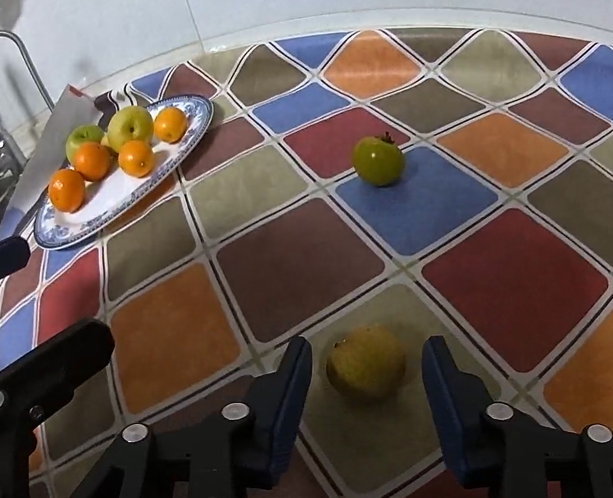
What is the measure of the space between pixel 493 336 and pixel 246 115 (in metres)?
0.268

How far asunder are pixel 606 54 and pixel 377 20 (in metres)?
0.214

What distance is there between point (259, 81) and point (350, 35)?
0.337 feet

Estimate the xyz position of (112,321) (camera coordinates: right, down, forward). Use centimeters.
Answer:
(-11.5, 4.1, 17.8)

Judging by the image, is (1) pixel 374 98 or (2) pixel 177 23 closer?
(1) pixel 374 98

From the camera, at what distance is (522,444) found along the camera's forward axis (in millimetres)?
55

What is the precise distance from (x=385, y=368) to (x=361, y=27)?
29.5 centimetres

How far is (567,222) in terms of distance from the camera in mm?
143

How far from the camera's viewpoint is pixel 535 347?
0.112m

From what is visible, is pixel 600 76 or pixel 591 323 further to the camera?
pixel 600 76

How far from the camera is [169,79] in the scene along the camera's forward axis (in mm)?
358

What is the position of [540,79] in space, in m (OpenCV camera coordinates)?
(0.193, -0.149, 0.223)

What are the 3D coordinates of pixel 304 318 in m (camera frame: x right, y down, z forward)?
(-0.001, 0.030, 0.151)

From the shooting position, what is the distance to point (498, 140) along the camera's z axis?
19.5 cm

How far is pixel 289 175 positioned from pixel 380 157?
65 mm

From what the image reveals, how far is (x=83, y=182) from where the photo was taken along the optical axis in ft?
0.903

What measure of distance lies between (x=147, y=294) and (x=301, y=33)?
278mm

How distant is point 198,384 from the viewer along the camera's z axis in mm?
142

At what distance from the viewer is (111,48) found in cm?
37.4

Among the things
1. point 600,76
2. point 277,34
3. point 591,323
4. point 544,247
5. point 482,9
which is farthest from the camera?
point 277,34

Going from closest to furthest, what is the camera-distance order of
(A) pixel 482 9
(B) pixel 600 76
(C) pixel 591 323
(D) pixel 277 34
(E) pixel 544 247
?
(C) pixel 591 323 < (E) pixel 544 247 < (B) pixel 600 76 < (A) pixel 482 9 < (D) pixel 277 34

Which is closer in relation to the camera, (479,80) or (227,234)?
(227,234)

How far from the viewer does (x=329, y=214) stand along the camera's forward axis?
18.8 cm
